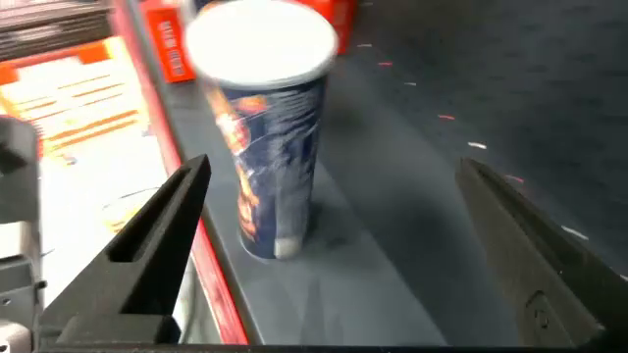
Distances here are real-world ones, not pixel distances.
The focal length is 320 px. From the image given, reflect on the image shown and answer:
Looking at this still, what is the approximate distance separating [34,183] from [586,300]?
592mm

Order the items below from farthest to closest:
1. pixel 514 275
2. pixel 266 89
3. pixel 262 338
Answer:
pixel 262 338
pixel 266 89
pixel 514 275

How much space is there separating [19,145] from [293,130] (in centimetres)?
50.3

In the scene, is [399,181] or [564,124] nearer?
[564,124]

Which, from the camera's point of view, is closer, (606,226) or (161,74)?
(606,226)

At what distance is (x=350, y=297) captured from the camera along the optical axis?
291 millimetres

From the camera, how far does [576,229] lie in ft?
1.013

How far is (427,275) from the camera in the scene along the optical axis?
1.024 feet

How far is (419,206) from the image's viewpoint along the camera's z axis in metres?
0.364

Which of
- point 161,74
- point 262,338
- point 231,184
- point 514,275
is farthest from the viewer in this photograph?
point 161,74

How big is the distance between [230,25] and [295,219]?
0.149m

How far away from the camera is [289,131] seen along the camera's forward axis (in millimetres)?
174

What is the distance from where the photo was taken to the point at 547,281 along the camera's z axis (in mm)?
74

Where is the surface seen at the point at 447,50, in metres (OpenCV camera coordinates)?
(0.155, -0.143, 0.366)

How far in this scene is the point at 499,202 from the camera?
0.095 m

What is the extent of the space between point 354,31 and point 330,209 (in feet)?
0.997

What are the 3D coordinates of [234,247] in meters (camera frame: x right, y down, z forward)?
(-0.076, 0.070, 0.309)

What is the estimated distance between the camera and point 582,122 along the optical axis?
0.278 m

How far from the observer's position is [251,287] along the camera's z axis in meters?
0.287

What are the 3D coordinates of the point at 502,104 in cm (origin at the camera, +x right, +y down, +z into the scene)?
(19.8, -7.4, 33.3)

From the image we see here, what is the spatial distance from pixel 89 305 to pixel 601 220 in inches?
15.01

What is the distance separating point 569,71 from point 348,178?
22.8cm

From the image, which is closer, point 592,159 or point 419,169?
point 592,159
